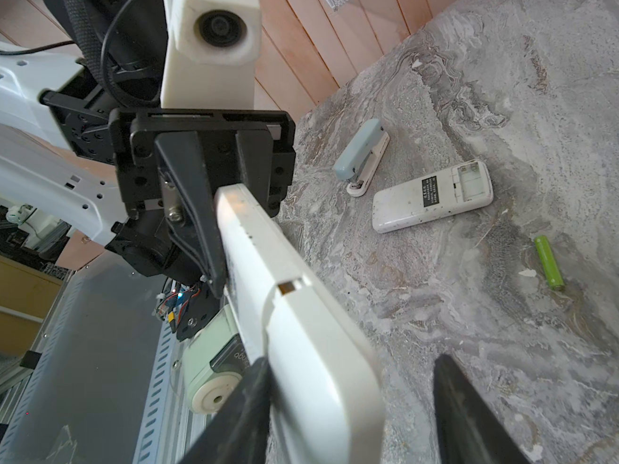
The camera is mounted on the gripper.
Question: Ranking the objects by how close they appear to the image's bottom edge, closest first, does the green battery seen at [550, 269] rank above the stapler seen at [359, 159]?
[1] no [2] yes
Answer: 2

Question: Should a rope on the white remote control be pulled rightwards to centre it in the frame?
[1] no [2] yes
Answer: 1

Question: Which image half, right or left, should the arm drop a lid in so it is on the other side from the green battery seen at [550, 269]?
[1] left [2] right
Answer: 1

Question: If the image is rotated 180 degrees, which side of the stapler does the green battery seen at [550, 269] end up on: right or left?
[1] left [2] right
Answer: 1

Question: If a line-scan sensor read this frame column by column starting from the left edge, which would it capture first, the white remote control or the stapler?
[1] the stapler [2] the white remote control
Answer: 1

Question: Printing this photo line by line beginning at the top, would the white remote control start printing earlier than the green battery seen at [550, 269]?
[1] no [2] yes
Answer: 2

